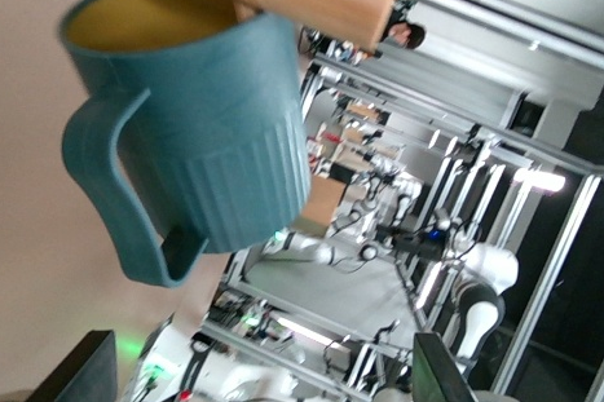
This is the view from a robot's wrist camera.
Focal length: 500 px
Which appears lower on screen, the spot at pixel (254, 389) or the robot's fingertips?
The spot at pixel (254, 389).
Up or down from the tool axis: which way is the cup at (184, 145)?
Up.
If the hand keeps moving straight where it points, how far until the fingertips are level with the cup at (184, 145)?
Approximately 1.0 centimeters.
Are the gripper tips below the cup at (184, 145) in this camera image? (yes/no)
Yes.
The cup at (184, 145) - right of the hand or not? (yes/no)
no
